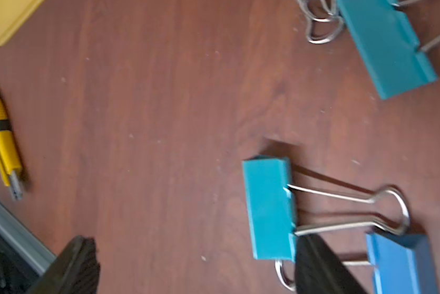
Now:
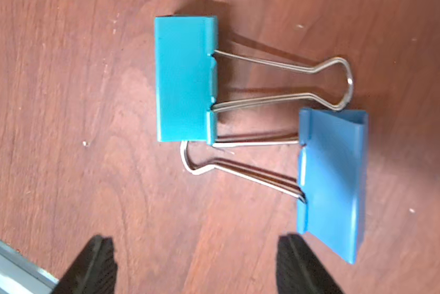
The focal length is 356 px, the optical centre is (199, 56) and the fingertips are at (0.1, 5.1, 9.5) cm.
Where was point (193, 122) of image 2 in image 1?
[280, 242]
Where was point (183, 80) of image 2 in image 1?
[269, 208]
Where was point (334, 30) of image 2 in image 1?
[384, 165]
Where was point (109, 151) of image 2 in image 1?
[222, 266]
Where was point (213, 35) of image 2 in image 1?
[286, 173]
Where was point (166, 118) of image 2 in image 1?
[259, 238]
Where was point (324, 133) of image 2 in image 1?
[389, 255]
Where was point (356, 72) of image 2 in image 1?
[409, 200]
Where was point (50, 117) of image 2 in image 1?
[178, 236]
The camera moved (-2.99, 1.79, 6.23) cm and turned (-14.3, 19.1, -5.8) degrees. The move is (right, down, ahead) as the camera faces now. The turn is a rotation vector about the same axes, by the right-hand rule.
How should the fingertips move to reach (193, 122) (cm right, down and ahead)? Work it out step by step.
Match in image 1: (280, 242)
Lens distortion: small
Without the rotation = (280, 242) rotated by (14.3, -19.1, 5.8) degrees = (145, 139)
Parallax in x = 145 - 193 = -48 px
Pixels from centre = 145 - 199 = -54 px
Depth = (focal length × move right - pixels from centre × move ahead) / parallax = (356 × (-2.99) - (-54) × 6.23) / (-48) = (-1064.44 - (-336.42)) / (-48) = -728.02 / (-48) = 15.2 cm
Right of the camera ≈ -0.2 cm
Down from the camera ≈ 2.6 cm
From the fingertips = (right, down, depth) - fingertips = (-0.2, 2.6, 15.2) - (0.1, 5.1, 9.5) = (-0.3, -2.5, 5.7) cm
If I closed now, would that point be between the fingertips? no
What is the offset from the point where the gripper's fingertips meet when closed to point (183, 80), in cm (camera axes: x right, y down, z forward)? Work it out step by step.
Match in image 1: (269, 208)
Lens distortion: small
Without the rotation = (269, 208) rotated by (14.3, -19.1, 5.8) degrees = (138, 110)
Parallax in x = 138 - 183 = -45 px
Pixels from centre = 138 - 199 = -61 px
Depth = (focal length × move right - pixels from centre × move ahead) / parallax = (356 × (-2.99) - (-61) × 6.23) / (-45) = (-1064.44 - (-380.03)) / (-45) = -684.41 / (-45) = 15.2 cm
Right of the camera = (x - centre x) × depth / focal length = (183 - 199) × 15.2 / 356 = -0.7 cm
Down from the camera = (y - centre y) × depth / focal length = (80 - 56) × 15.2 / 356 = 1.0 cm
From the fingertips = (right, down, depth) - fingertips = (-0.7, 1.0, 15.2) - (0.1, 5.1, 9.5) = (-0.8, -4.1, 5.7) cm
If I closed now, would that point be between the fingertips? no
